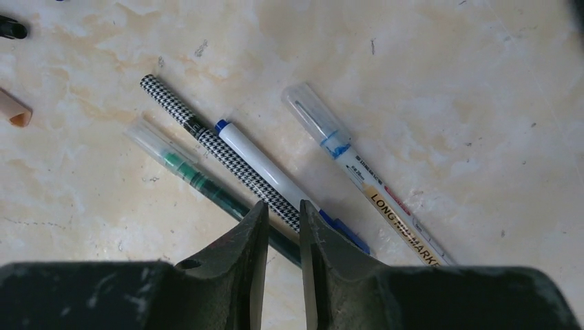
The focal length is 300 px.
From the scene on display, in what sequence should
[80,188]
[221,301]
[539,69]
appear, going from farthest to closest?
1. [80,188]
2. [539,69]
3. [221,301]

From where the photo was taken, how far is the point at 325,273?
0.223 feet

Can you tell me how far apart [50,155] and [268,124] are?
0.147 m

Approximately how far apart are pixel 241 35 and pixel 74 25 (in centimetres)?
10.5

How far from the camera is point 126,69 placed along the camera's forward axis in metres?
0.172

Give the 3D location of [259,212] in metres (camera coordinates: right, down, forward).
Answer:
(-0.014, 0.019, 0.124)

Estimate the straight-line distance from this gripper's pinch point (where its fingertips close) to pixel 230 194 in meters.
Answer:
0.037

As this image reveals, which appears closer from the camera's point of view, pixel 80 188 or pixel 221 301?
pixel 221 301

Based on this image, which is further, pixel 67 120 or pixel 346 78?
pixel 67 120

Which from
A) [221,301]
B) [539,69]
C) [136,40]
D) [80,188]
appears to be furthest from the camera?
[80,188]

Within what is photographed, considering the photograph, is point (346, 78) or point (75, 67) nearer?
point (346, 78)

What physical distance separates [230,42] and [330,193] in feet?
0.317

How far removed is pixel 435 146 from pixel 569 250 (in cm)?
8.1

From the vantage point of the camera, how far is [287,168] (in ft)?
0.533

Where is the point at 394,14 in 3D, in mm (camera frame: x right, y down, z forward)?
(49, -74, 142)

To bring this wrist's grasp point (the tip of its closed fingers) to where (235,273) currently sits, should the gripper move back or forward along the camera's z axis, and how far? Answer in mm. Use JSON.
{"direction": "back", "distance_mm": 83}

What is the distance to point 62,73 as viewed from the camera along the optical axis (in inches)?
7.08

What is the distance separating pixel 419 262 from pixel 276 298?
0.083 m

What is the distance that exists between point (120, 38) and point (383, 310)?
196 mm

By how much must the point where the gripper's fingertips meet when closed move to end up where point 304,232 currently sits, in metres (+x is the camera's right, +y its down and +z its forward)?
(0.009, 0.009, -0.014)

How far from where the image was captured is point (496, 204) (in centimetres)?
14.5

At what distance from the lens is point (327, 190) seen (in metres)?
0.160

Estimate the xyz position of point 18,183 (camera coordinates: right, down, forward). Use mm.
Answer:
(-184, 11, 198)

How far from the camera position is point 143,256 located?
18.8cm

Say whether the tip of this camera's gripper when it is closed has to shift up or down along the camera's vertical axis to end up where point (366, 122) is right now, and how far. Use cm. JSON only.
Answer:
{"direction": "up", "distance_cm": 4.3}

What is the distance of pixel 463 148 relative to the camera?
145mm

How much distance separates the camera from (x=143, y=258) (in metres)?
0.188
